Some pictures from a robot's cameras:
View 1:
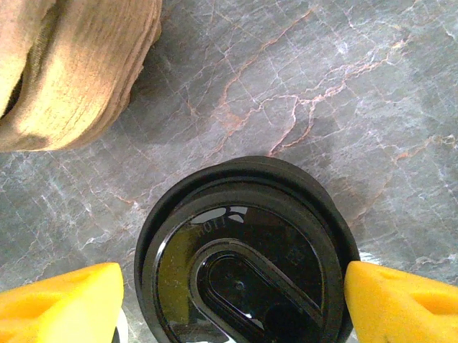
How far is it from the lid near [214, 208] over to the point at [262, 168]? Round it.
~2 cm.
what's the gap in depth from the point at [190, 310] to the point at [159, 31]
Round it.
~5 cm.
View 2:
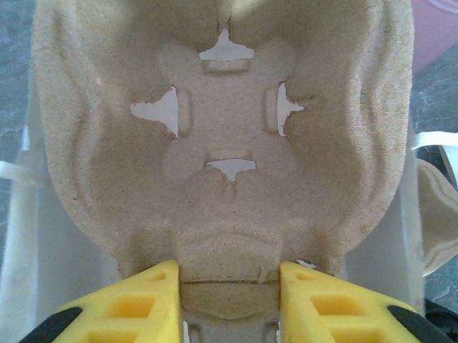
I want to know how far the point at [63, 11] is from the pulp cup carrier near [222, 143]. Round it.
~7 cm.
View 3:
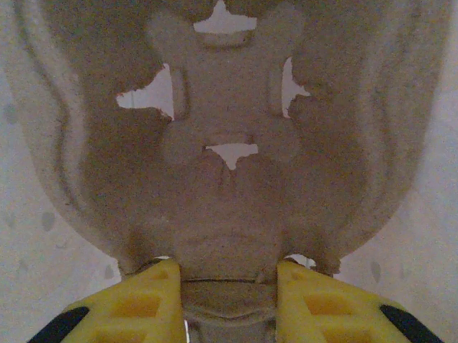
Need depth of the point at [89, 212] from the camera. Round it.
~8 cm.
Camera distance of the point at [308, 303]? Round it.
~7 cm.
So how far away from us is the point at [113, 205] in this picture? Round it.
~9 cm.
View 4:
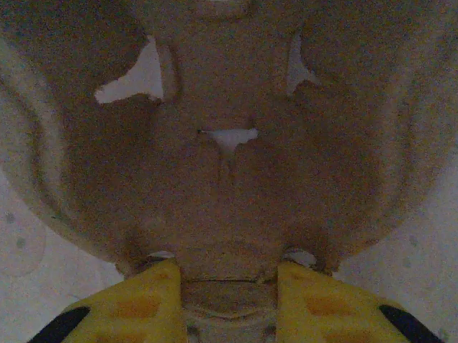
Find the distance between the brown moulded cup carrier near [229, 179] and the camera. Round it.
~10 cm.
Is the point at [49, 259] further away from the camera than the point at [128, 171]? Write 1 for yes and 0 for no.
1
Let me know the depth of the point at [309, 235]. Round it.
~9 cm.
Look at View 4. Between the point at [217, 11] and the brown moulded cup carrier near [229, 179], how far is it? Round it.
~6 cm.
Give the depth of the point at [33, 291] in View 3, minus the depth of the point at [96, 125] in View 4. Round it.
13 cm.
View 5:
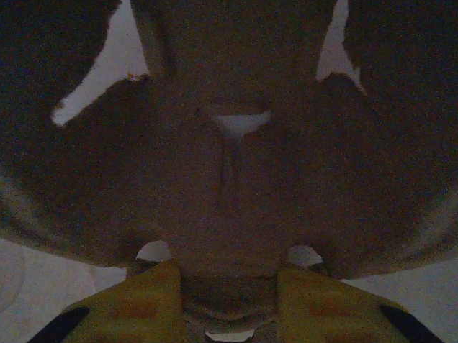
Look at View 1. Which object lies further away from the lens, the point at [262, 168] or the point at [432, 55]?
The point at [432, 55].
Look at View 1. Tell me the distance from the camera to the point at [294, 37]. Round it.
~14 cm.
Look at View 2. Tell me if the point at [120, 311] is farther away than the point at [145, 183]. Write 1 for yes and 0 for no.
0
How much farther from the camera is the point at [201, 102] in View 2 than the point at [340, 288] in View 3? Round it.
5 cm.
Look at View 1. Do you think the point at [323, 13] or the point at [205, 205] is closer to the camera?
The point at [205, 205].
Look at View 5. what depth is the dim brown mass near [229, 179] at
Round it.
~9 cm.
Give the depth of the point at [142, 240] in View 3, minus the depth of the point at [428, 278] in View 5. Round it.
-2 cm.
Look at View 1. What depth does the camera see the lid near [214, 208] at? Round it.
~9 cm.
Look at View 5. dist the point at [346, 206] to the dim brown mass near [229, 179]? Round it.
~4 cm.
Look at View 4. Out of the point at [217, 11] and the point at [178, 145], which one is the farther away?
The point at [178, 145].
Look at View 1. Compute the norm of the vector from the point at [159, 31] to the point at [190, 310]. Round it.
~14 cm.
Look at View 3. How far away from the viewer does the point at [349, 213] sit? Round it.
~9 cm.
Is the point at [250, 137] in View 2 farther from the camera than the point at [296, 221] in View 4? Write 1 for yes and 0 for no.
1
